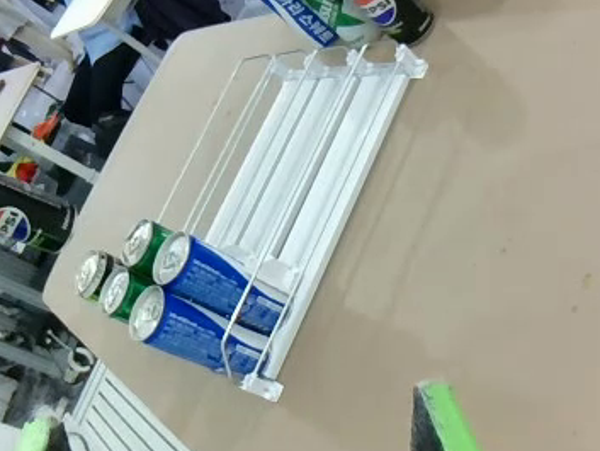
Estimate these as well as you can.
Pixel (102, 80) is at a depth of 297.8 centimeters.
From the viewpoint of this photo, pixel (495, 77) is 56.0 centimeters away.
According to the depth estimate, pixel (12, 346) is 279.5 centimeters from the camera.
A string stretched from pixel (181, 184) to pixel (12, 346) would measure 236.3 centimeters.
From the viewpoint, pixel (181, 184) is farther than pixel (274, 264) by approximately 27.9 centimeters.
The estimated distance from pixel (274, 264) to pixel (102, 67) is 266.7 centimeters.
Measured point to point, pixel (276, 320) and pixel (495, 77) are 31.6 centimeters apart.
